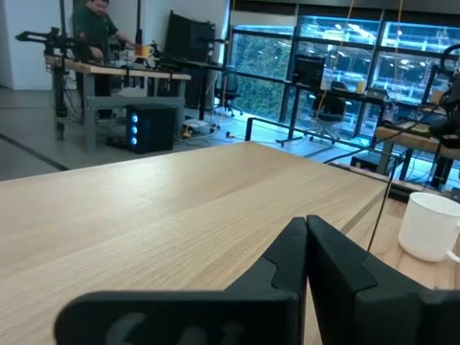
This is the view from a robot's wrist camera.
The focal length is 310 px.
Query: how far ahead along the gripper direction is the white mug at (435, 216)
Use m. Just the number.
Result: 0.32
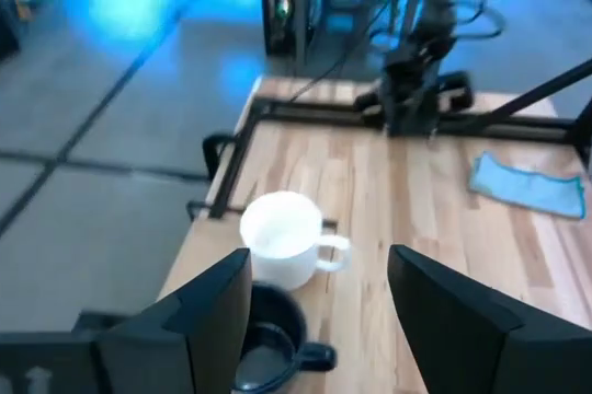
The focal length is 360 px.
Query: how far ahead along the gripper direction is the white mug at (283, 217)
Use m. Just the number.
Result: 0.27
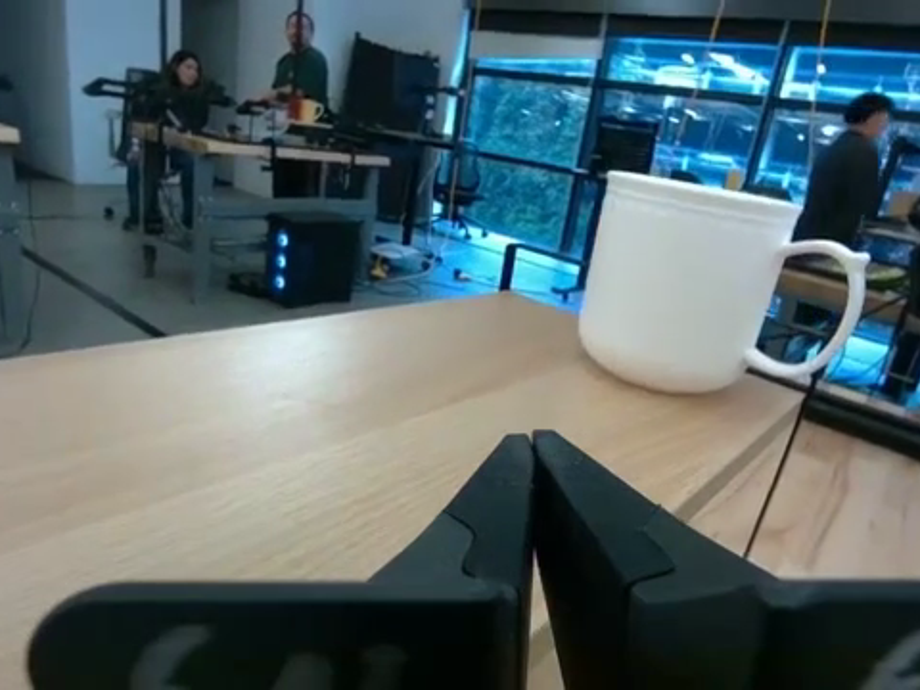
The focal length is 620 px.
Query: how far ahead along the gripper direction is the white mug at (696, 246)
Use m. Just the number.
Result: 0.16
